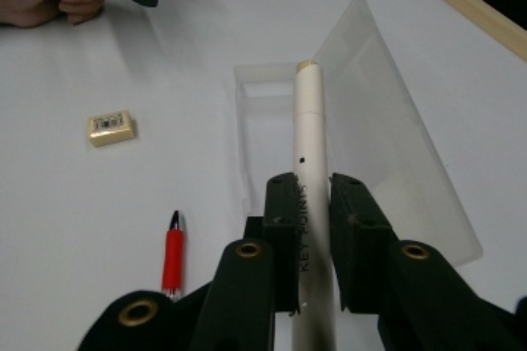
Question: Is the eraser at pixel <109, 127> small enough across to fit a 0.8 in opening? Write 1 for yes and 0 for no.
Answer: 0

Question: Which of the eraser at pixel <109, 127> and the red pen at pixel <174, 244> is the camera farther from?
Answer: The eraser.

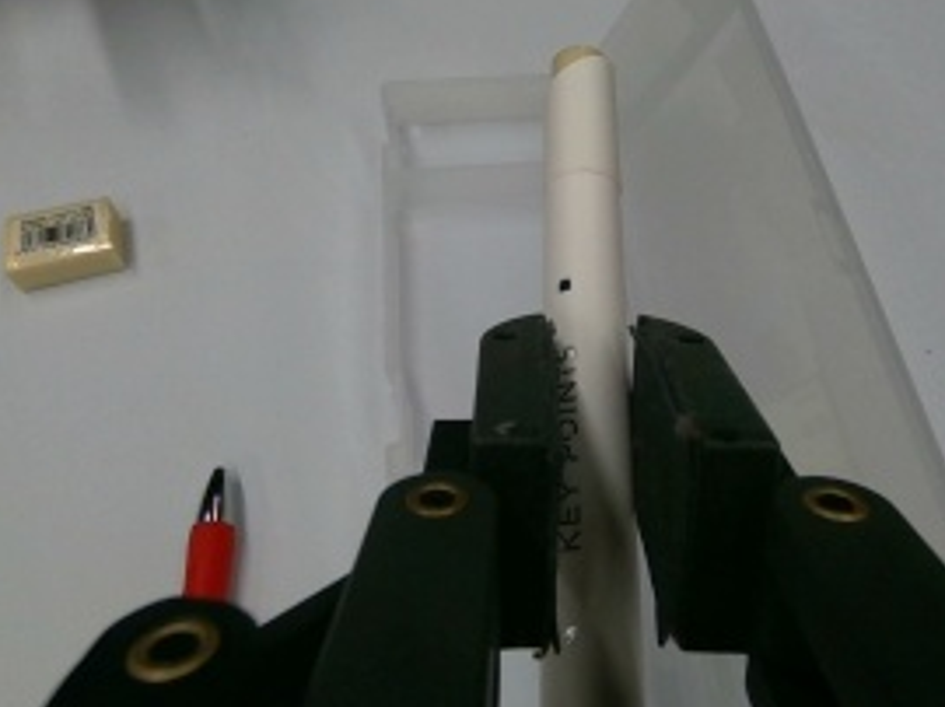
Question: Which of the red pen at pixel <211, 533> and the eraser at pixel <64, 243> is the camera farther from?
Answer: The eraser.

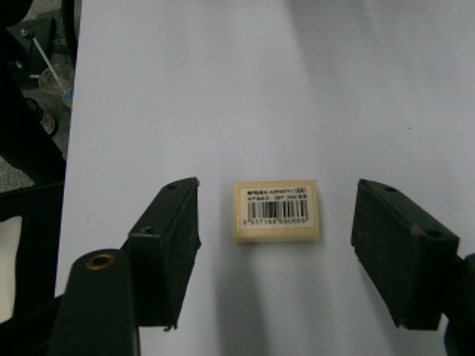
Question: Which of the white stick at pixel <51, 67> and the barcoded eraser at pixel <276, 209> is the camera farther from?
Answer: The white stick.

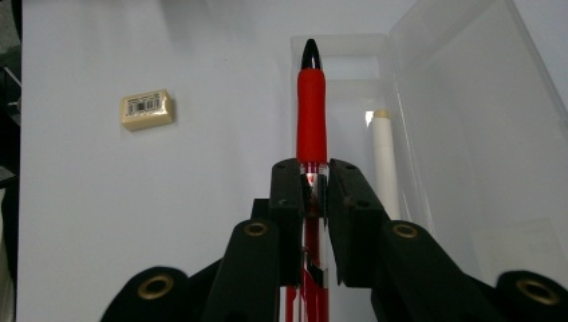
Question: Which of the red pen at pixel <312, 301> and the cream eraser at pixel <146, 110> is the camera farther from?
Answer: The cream eraser.

